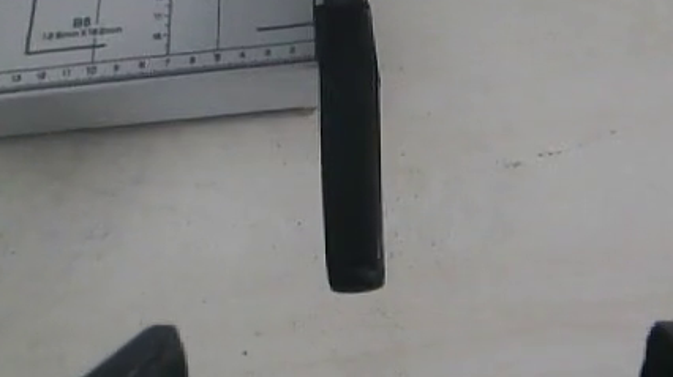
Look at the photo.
Right now, the grey gridded cutter board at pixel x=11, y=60 is twenty-seven centimetres from the gripper tips.
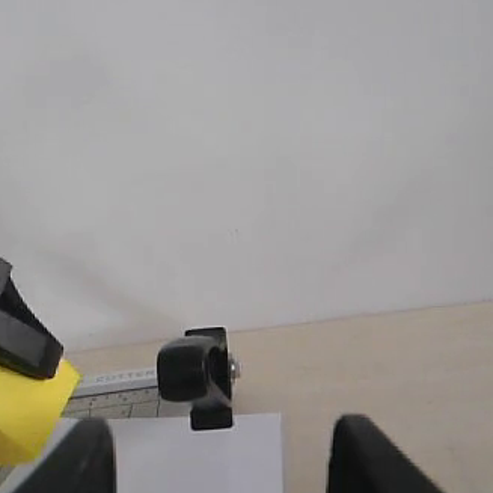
Right now, the paper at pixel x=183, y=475 is thirty-five centimetres from the gripper tips.
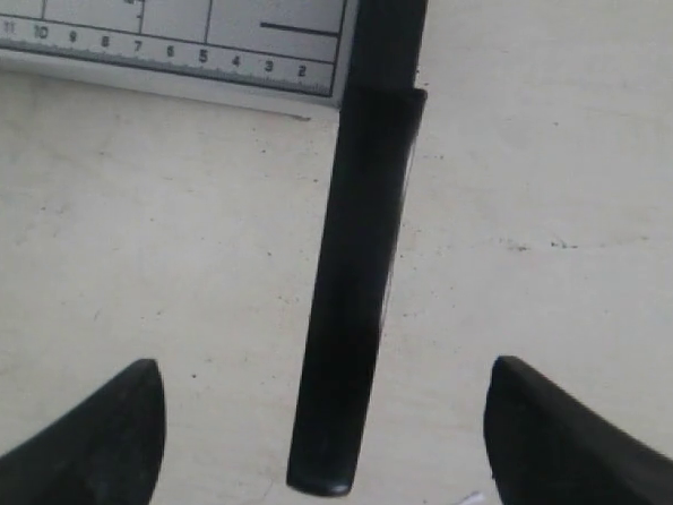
Right now, the grey gridded cutter board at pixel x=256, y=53 is eleven centimetres from the gripper tips.
